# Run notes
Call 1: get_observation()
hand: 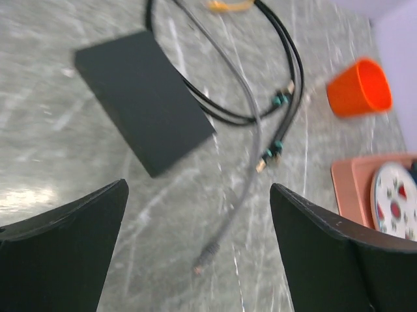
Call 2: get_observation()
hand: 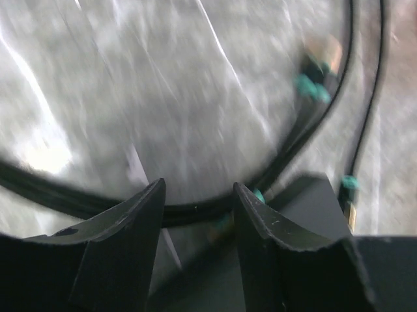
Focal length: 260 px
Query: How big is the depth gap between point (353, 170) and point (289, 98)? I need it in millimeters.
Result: 28 mm.
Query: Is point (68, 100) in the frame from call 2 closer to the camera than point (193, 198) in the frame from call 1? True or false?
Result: True.
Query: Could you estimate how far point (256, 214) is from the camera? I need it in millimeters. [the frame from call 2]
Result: 95 mm.
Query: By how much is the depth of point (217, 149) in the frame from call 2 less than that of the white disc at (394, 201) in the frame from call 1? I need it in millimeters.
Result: 356 mm.
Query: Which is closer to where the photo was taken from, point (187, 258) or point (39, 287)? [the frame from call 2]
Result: Point (39, 287).
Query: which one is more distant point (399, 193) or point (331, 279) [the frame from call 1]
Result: Point (399, 193).
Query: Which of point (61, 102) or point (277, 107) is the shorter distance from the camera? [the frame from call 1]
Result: Point (61, 102).
